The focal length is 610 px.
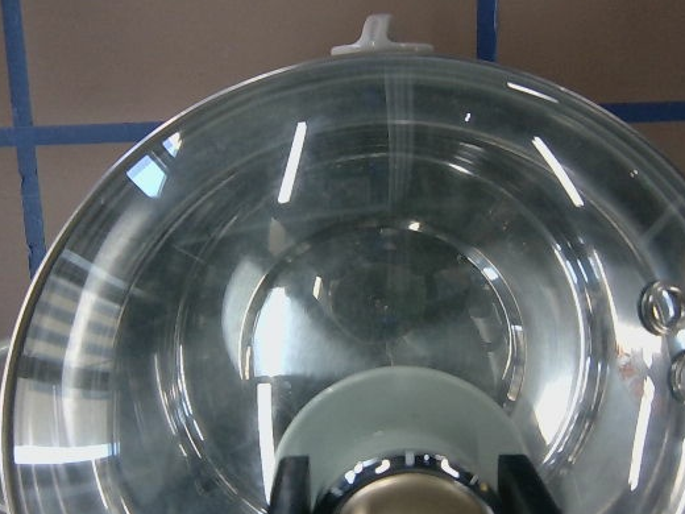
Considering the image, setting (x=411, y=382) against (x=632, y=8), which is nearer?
(x=411, y=382)

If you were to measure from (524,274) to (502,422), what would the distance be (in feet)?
0.402

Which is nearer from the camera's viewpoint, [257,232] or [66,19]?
[257,232]

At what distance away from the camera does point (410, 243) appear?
0.290 m

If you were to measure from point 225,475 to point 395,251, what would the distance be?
0.133 metres

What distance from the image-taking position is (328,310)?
0.977 feet

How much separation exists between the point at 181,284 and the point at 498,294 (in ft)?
0.485

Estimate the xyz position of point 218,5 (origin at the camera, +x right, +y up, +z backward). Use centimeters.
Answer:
(-6.2, 12.6, -30.8)

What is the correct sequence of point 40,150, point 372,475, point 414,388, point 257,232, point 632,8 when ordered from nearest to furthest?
point 372,475 < point 414,388 < point 257,232 < point 632,8 < point 40,150

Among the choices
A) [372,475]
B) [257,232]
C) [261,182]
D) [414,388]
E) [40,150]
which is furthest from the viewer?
[40,150]

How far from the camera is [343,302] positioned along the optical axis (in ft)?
0.976

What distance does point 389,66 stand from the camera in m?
0.185

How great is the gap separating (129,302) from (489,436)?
5.29 inches

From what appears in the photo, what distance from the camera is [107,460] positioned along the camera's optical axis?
22.1 centimetres

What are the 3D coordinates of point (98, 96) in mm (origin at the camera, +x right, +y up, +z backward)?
(-126, 82, -318)

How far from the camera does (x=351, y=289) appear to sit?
0.296 meters

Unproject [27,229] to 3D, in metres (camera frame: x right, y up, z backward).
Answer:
(-0.168, 0.014, -0.330)

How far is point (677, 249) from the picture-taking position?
0.636 feet

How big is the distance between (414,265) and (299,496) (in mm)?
172

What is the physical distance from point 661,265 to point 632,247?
0.014m

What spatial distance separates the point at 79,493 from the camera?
0.210m

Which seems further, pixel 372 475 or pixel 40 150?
pixel 40 150

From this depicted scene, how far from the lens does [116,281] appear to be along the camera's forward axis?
0.698ft
